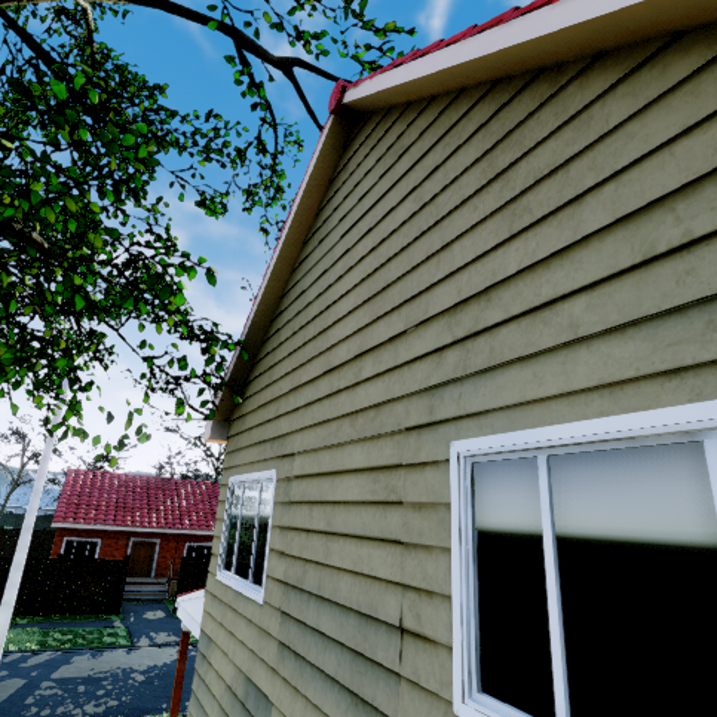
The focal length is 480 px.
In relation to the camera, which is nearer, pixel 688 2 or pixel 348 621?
pixel 688 2

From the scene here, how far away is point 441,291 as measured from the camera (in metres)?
3.35

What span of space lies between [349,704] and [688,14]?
4.29 metres

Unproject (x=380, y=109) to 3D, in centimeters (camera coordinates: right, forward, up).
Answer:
(22, 492, 259)

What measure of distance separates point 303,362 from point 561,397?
3.42 meters

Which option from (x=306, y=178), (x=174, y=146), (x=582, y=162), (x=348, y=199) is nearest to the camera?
(x=582, y=162)

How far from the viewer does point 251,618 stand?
5179mm

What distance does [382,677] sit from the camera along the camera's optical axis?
10.1ft

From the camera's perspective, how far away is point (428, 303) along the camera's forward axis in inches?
136

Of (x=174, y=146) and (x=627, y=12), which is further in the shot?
(x=174, y=146)

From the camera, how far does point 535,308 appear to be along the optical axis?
261 centimetres

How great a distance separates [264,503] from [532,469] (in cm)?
400

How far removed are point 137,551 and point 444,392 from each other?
31.7 m

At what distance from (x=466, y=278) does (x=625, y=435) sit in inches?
56.7

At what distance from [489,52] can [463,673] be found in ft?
11.7

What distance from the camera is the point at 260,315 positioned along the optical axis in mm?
6750

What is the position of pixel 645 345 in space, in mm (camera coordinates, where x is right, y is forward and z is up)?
(1184, 2046, 59)

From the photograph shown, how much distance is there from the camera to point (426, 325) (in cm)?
344

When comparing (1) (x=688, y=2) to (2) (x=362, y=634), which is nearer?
(1) (x=688, y=2)

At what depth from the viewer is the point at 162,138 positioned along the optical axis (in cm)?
951

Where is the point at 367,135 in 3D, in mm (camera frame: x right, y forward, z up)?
(83, 5078, 2394)

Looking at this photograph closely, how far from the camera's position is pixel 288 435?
17.6ft

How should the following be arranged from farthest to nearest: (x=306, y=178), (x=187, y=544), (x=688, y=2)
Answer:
(x=187, y=544)
(x=306, y=178)
(x=688, y=2)
